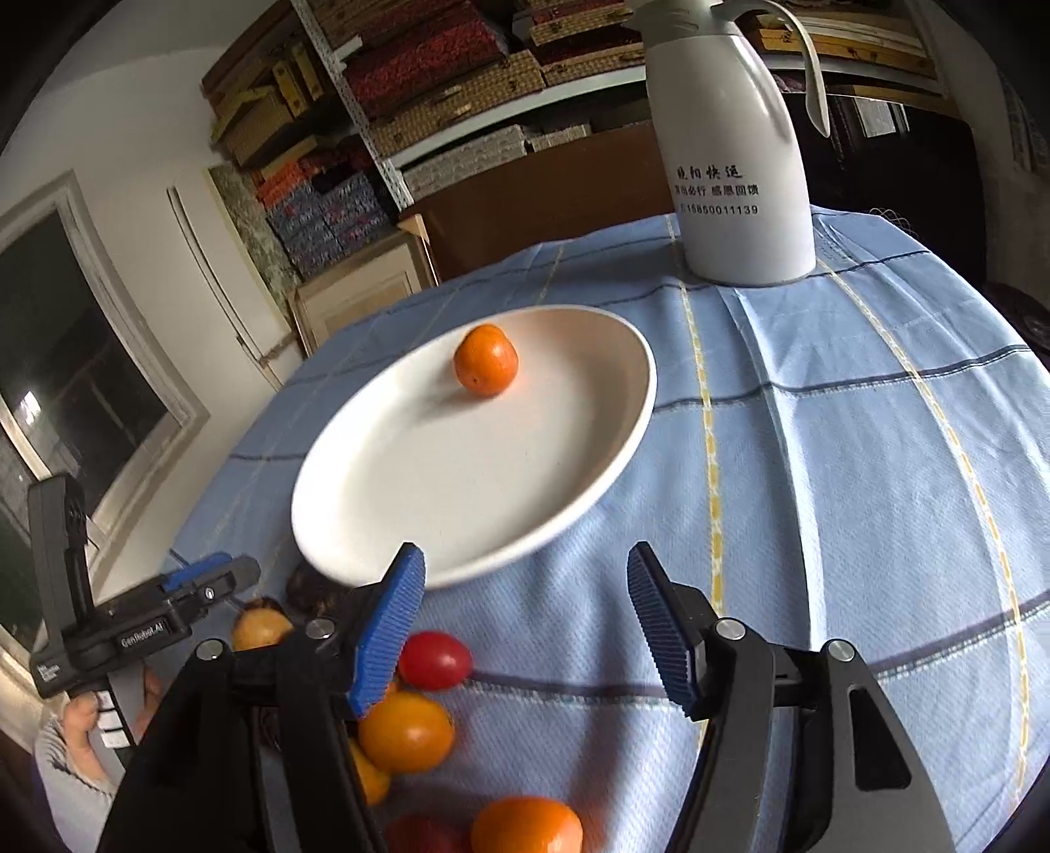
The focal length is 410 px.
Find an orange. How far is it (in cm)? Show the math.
Pixel: (486, 356)
Opposite edges: (462, 385), (508, 339)
Span in the image = sqrt((508 - 462)^2 + (385 - 339)^2) = 65 px
Actual span ≈ 4.7 cm
Depth = focal length * actual span / span in the image = 410 * 4.7 / 65 = 29.6 cm
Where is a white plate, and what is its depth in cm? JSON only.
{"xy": [479, 481], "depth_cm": 24.3}
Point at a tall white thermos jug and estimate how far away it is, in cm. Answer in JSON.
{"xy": [730, 155], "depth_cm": 23.0}
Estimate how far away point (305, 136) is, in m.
1.038
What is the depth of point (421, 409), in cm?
33.2
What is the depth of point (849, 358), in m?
0.200
